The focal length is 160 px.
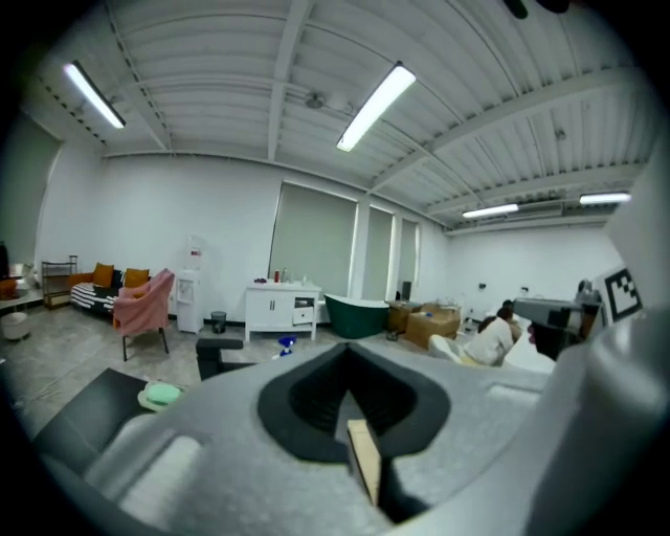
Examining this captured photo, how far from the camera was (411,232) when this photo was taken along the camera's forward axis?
11.993 ft

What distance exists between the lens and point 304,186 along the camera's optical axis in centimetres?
259.5

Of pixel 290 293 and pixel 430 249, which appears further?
pixel 430 249

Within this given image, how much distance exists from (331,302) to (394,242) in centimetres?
204.8

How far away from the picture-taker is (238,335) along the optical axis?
1826 millimetres

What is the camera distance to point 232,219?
2.078 metres

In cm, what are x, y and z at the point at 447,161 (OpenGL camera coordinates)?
(158.1, 156.6, -183.2)

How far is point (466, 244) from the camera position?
12.321 feet

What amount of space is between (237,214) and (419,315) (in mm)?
3261

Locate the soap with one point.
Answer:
(160, 394)

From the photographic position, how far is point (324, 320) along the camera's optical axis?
266.6 cm

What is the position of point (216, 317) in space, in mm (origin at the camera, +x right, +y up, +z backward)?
(-1700, -696, -1767)

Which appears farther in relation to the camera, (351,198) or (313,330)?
(351,198)

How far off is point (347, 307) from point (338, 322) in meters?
0.327

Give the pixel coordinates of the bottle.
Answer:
(285, 343)

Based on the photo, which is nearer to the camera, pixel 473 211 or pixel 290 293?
pixel 290 293

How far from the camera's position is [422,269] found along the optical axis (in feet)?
12.109

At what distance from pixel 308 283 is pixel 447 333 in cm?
234.2

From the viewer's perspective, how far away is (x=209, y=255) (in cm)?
194.3
